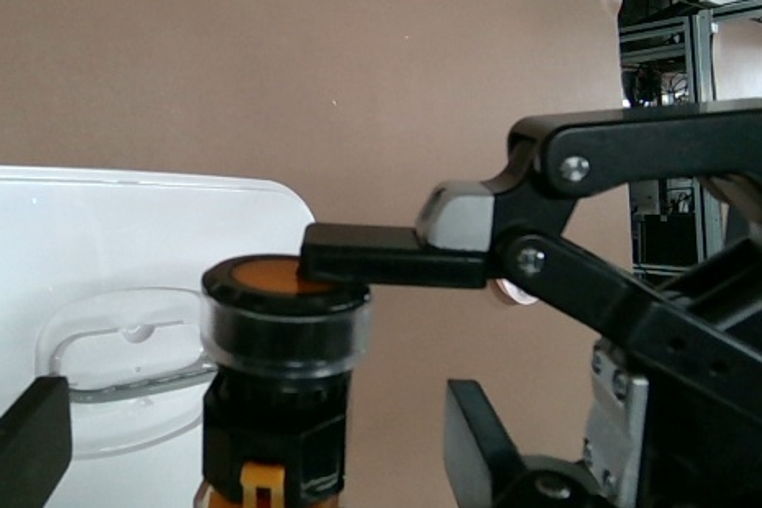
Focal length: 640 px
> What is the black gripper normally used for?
Grasping and holding objects
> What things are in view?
In view are a black mechanical gripper, a black cylindrical object with orange parts, a white plastic item with a clear rounded piece on it, a brown surface, part of a pale pinkish round object and a metal frame in the background.
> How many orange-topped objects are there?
There is one orange-topped object.
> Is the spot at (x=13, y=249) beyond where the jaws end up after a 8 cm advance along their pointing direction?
Yes
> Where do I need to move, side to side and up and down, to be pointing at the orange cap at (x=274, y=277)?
Adjust 0.5 cm right and 4.0 cm up.
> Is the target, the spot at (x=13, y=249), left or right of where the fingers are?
Confirmed: left.
